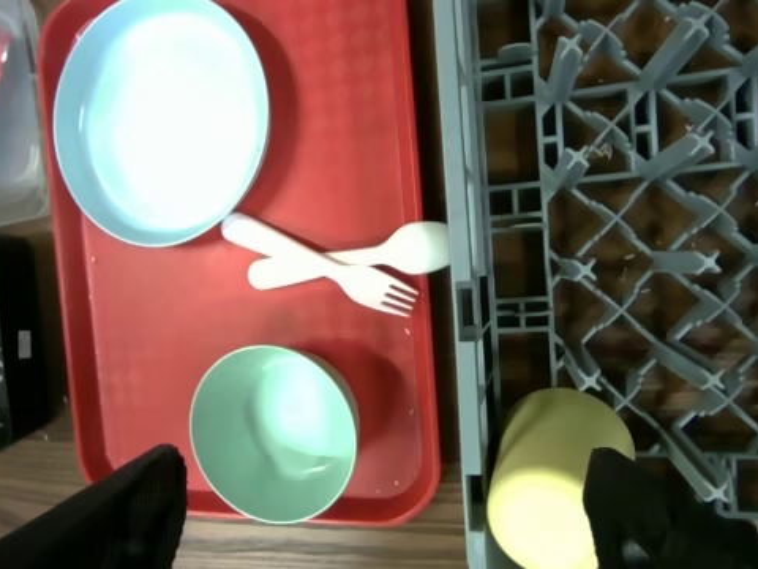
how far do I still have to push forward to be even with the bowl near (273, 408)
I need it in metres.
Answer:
Looks like 0.234 metres.
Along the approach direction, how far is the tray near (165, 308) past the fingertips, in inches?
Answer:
11.2 inches along the approach axis.
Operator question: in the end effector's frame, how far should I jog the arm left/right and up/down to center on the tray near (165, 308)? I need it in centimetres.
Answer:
The gripper should go 17.4 centimetres left and 11.4 centimetres down.
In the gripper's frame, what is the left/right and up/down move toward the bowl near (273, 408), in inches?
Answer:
In the gripper's own frame, pointing the fingers straight at the bowl near (273, 408) calls for a shift of 3.3 inches left and 6.7 inches down.
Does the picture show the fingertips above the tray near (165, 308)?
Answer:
No.
